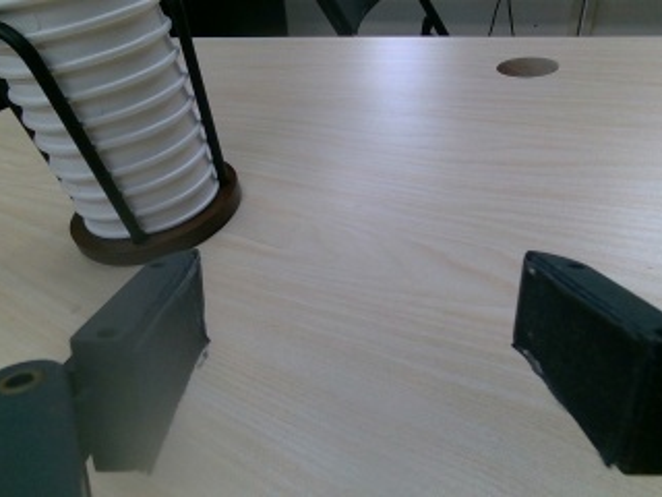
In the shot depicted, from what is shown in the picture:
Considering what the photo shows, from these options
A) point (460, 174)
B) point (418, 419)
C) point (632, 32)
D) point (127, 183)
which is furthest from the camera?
point (632, 32)

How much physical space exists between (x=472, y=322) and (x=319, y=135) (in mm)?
207

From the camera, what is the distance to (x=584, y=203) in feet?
0.772

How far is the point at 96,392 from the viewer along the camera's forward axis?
0.066 meters

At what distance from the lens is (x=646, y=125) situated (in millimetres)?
286

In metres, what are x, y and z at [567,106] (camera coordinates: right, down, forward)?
(0.168, -0.101, 0.321)

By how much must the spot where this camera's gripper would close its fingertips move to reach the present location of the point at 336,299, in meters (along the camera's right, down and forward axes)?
(-0.004, 0.017, 0.095)

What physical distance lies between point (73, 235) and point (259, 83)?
0.263 meters

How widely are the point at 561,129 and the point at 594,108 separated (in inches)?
1.58

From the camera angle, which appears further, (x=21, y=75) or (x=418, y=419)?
(x=21, y=75)

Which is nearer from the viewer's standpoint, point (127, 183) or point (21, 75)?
point (21, 75)

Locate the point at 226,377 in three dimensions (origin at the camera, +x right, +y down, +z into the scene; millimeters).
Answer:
(-43, 53, 182)

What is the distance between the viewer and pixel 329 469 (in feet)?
0.486

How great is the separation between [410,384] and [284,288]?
0.258ft

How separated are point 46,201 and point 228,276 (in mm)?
191

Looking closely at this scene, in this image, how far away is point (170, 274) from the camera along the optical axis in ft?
0.281

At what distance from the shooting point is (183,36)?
22.7cm

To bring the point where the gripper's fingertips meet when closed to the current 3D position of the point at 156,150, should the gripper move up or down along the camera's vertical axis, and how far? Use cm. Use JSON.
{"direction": "up", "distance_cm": 5.7}

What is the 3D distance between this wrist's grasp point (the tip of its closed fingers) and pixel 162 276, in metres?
0.047

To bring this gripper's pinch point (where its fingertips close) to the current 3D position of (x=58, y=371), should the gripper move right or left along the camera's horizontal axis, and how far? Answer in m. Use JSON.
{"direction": "left", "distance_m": 0.044}

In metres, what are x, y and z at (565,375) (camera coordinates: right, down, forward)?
(0.044, 0.024, 0.085)

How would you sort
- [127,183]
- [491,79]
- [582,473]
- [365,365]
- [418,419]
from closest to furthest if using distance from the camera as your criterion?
1. [582,473]
2. [418,419]
3. [365,365]
4. [127,183]
5. [491,79]

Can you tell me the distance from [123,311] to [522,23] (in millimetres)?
1623

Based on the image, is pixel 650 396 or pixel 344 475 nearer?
pixel 650 396

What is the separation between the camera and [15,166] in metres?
0.384

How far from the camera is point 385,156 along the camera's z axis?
304 millimetres

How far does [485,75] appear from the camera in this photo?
1.260ft
